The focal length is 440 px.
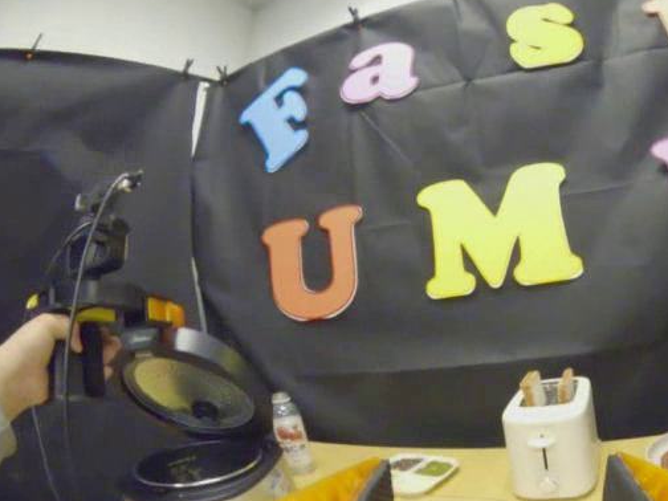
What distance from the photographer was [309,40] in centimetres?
130.7

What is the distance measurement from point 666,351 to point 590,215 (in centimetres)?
36.8

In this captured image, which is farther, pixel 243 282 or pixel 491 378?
pixel 243 282

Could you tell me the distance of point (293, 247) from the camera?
1.13 m

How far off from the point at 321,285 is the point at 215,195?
1.755 ft

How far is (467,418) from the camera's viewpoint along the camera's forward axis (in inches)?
32.72

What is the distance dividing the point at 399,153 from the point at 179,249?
730mm

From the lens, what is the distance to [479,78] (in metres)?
0.98

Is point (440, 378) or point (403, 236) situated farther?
point (403, 236)

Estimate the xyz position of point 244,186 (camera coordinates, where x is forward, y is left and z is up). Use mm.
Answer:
(1281, 285, 222)

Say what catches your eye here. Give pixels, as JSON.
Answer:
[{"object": "rice cooker", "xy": [200, 468]}]

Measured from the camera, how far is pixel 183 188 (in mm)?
1340

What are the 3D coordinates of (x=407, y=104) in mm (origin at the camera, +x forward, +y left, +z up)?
(1068, -168, 445)

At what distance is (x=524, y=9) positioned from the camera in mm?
937

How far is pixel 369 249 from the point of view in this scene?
3.364 feet

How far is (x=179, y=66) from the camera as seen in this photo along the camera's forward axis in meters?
1.54

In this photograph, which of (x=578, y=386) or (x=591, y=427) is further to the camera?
(x=578, y=386)

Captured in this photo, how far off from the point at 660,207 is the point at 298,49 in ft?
4.05
